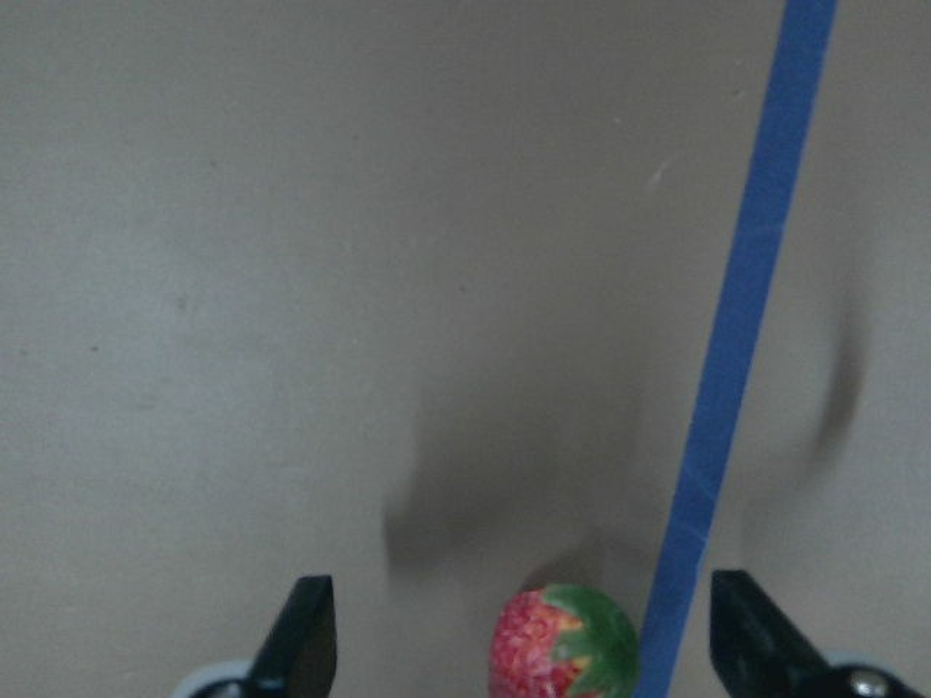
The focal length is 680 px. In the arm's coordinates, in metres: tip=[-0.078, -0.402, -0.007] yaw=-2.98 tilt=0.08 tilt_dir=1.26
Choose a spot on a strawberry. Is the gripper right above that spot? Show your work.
Strawberry: at (563, 643)
Where the gripper would land: (519, 594)
Offset right in the image ≈ 0.009 m
Offset up in the image ≈ -0.002 m
Image right, in the arm's axes = (cos(yaw), sin(yaw)) = (cos(-2.98), sin(-2.98)) = (-0.987, -0.161)
Image up, in the arm's axes = (-sin(yaw), cos(yaw)) = (0.161, -0.987)
Move = offset right · image right + offset up · image up = 0.009 · (-0.987, -0.161) + (-0.002) · (0.161, -0.987) = (-0.009, 0.001) m
Goal = tip + move = (-0.078, -0.402) + (-0.009, 0.001) = (-0.087, -0.401) m
Distance to move = √((-0.009)² + 0.001²) = 0.009 m
Lined up (within 0.02 m)? 0.009 < 0.02, so yes
